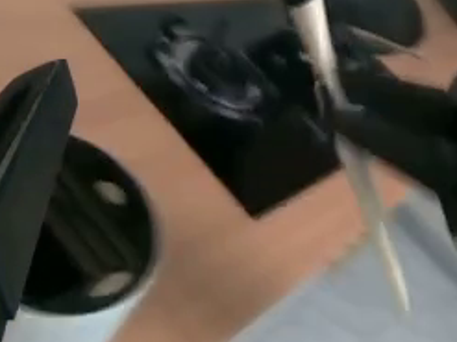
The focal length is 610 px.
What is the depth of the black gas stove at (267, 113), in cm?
98.8
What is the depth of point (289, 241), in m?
0.750
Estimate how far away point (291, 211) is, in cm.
79.5
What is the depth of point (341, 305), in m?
1.679
